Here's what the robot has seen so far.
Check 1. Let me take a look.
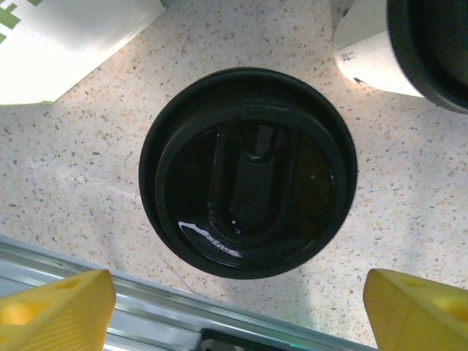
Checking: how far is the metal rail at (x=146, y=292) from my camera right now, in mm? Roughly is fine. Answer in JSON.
{"answer_mm": 258}
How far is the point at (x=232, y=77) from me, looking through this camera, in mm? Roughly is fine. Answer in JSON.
{"answer_mm": 101}
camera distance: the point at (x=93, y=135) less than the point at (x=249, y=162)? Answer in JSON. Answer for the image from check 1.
{"answer": false}
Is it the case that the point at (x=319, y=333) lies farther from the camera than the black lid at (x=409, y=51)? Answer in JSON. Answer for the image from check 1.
{"answer": true}
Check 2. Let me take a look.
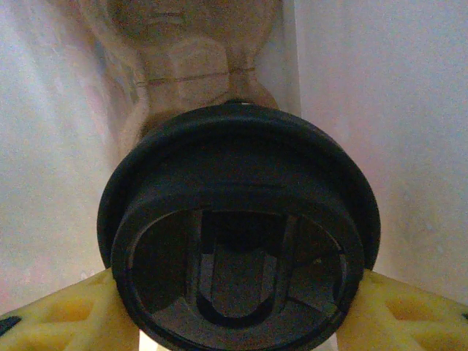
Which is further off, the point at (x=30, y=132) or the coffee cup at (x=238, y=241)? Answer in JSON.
{"answer": "point at (x=30, y=132)"}
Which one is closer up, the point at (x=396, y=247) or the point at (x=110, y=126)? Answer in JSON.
{"answer": "point at (x=110, y=126)"}
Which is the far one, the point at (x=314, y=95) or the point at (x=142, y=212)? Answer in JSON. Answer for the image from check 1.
{"answer": "point at (x=142, y=212)"}
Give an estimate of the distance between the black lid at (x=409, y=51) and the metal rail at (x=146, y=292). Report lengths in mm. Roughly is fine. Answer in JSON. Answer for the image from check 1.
{"answer_mm": 260}
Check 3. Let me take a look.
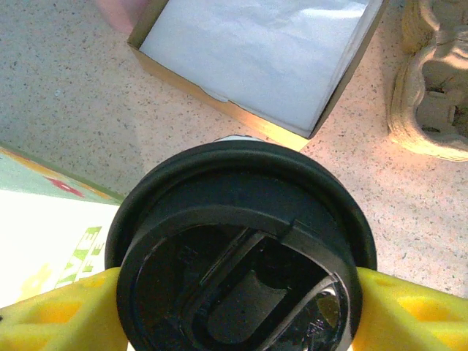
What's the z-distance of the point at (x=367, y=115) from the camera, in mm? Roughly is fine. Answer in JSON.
{"answer_mm": 337}
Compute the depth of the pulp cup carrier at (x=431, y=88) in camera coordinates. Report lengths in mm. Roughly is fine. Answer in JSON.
{"answer_mm": 305}
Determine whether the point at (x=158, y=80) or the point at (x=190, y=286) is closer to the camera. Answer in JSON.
{"answer": "point at (x=190, y=286)"}
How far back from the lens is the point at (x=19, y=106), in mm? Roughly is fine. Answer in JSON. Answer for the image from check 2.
{"answer_mm": 205}
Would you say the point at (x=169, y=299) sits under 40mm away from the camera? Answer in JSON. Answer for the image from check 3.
{"answer": false}
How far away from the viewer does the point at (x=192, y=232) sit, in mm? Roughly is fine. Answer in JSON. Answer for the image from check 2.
{"answer_mm": 73}
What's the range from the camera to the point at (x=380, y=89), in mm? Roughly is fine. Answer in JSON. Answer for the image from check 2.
{"answer_mm": 205}
